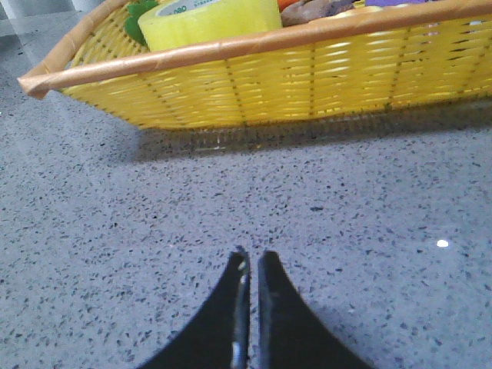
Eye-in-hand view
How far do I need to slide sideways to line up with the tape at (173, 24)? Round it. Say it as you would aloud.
left: five centimetres
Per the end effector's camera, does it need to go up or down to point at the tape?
up
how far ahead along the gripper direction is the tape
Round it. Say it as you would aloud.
nineteen centimetres
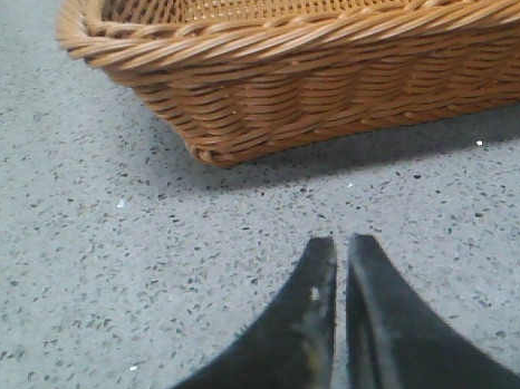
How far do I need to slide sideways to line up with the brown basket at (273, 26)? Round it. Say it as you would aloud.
left: two centimetres
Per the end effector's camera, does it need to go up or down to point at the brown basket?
up
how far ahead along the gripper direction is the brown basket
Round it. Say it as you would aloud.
eight centimetres
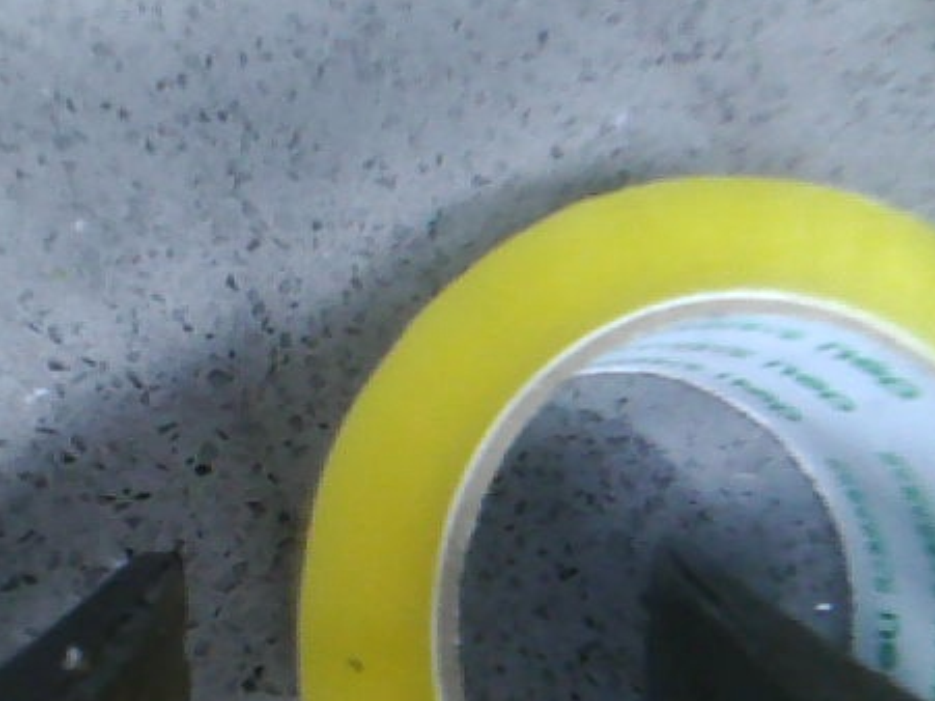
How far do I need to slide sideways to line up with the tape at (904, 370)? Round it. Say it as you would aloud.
right: six centimetres
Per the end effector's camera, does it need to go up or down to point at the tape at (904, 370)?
up
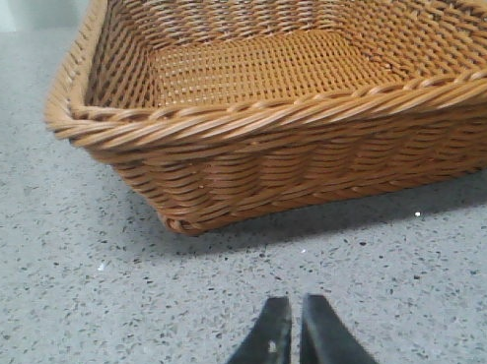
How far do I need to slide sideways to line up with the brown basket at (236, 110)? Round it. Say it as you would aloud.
left: two centimetres
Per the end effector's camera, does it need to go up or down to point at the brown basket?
up
